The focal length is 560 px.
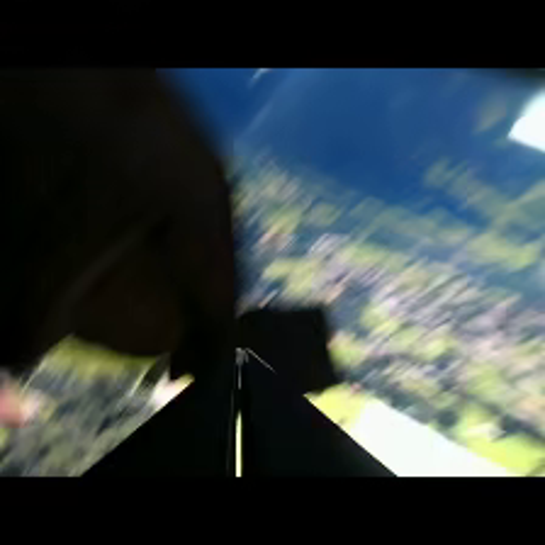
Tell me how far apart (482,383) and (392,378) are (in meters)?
0.093

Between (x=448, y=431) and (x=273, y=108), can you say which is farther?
(x=273, y=108)

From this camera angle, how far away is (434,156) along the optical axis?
734 mm

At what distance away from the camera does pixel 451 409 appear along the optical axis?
582mm

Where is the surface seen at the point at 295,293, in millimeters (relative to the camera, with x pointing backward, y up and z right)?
(-666, 11, 71)

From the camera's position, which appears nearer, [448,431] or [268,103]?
[448,431]

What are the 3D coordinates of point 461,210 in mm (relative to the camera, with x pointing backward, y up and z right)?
(-705, 116, 284)

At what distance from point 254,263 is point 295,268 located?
5.1 cm

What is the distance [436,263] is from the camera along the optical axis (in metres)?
0.673

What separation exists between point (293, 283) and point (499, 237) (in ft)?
0.850

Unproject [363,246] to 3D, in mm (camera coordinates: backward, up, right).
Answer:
(-692, 69, 158)

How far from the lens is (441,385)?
0.597 meters

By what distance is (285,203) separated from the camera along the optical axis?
73.5 centimetres

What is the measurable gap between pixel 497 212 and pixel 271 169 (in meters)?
0.295

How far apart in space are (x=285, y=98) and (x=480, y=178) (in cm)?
28.9

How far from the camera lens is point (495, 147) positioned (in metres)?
0.724

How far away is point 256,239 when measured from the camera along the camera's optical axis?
70.9cm

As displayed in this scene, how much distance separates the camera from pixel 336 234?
704 mm

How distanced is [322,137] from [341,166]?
5.5 centimetres

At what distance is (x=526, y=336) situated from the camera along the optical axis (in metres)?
0.616
